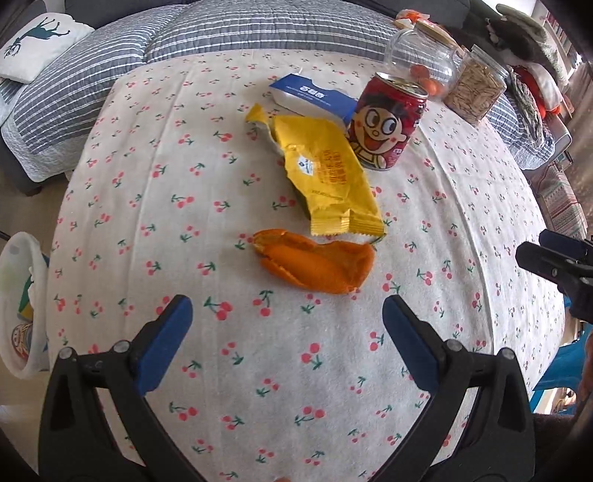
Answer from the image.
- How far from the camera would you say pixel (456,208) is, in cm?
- 19.4 centimeters
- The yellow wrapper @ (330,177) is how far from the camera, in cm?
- 17.6 centimeters
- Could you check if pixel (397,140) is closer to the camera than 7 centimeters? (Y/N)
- N
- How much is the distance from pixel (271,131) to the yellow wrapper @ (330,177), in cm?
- 6.5 centimeters
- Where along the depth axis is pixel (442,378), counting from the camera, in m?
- 0.055 meters
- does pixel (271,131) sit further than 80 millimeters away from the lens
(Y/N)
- Y
